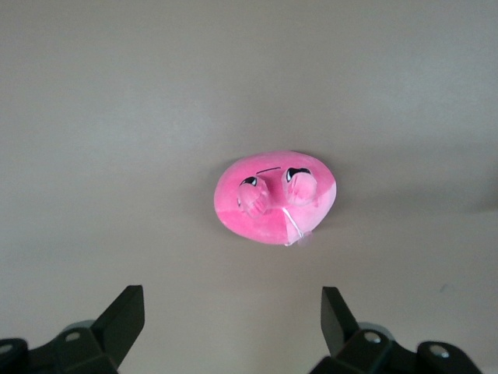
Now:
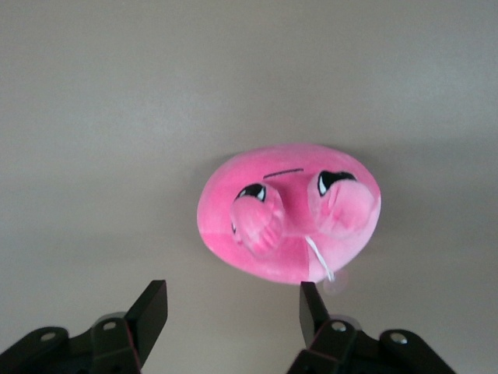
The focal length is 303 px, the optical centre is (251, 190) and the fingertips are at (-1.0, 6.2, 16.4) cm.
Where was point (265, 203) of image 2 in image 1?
[256, 187]
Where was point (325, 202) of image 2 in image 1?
[290, 185]
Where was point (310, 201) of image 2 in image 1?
[283, 186]
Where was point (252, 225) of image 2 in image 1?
[249, 198]
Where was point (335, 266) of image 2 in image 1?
[303, 227]
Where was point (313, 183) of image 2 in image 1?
[284, 175]
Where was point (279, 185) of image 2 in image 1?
[265, 178]
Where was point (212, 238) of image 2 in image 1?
[224, 214]
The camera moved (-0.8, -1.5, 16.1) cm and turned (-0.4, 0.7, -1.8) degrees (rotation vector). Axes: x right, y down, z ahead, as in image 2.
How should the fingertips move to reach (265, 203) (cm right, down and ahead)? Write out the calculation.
Match in image 1: (256, 187)
Lens distortion: small
Without the rotation = (256, 187) rotated by (0.4, -0.7, 1.8) degrees = (252, 185)
Shift in y = 185 - 203 = -18 px
Pixels from centre = 185 - 190 = -5 px
Depth = (focal length * move down - pixels from centre * move ahead) / shift = (303 * (-1.5) - (-5) * 16.1) / (-18) = (-454.5 - (-80.5)) / (-18) = -374 / (-18) = 20.8 cm
Right of the camera = (x - centre x) * depth / focal length = (265 - 251) * 20.8 / 303 = 1.0 cm
Down from the camera = (y - centre y) * depth / focal length = (203 - 190) * 20.8 / 303 = 0.9 cm
Offset = (right, down, depth) - fingertips = (1.0, 0.9, 20.8) - (-1.0, 6.2, 16.4) = (2.0, -5.3, 4.4) cm
Between the fingers? no
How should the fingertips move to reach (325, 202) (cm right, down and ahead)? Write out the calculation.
Match in image 1: (290, 185)
Lens distortion: small
Without the rotation = (290, 185) rotated by (0.4, -0.7, 1.8) degrees = (286, 184)
Shift in x = 286 - 325 = -39 px
Pixels from centre = 286 - 251 = 35 px
Depth = (focal length * move right - pixels from centre * move ahead) / shift = (303 * (-0.8) - 35 * 16.1) / (-39) = (-242.4 - 563.5) / (-39) = -805.9 / (-39) = 20.7 cm
Right of the camera = (x - centre x) * depth / focal length = (325 - 251) * 20.7 / 303 = 5.1 cm
Down from the camera = (y - centre y) * depth / focal length = (202 - 190) * 20.7 / 303 = 0.8 cm
Offset = (right, down, depth) - fingertips = (5.1, 0.8, 20.7) - (-1.0, 6.2, 16.4) = (6.1, -5.4, 4.3) cm
Between the fingers? no
